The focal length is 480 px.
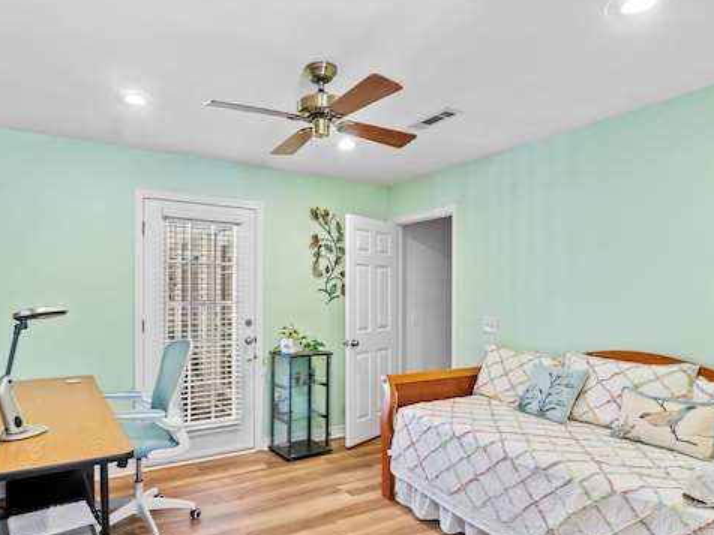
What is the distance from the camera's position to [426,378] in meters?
3.19

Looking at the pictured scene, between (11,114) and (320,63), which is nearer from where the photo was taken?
(320,63)

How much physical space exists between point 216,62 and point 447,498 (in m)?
2.50

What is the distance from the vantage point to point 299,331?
414 cm

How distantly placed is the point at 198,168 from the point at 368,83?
228 centimetres

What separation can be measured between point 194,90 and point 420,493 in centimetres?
257

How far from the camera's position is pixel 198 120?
2.88 metres

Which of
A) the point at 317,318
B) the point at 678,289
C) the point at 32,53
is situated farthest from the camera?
the point at 317,318

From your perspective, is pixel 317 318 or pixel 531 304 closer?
pixel 531 304

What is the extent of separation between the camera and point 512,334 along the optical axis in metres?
3.54

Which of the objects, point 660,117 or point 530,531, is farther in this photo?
point 660,117

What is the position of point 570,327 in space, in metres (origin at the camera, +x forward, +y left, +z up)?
(3.19, -1.38, -0.39)

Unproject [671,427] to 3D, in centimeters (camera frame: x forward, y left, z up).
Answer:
(229, -145, -75)

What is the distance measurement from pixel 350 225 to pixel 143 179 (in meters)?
1.67

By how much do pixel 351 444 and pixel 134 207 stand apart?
102 inches

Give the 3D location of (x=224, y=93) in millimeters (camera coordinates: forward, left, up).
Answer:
(2503, 704, 914)

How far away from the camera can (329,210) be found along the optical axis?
4.37m

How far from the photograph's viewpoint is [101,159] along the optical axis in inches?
129

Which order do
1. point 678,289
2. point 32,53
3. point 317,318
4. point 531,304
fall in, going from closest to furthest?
point 32,53 < point 678,289 < point 531,304 < point 317,318

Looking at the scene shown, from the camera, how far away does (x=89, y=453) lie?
1.59 metres

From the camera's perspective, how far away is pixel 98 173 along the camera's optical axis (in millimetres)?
3264

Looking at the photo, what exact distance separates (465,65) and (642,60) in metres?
0.79

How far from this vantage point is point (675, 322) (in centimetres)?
271
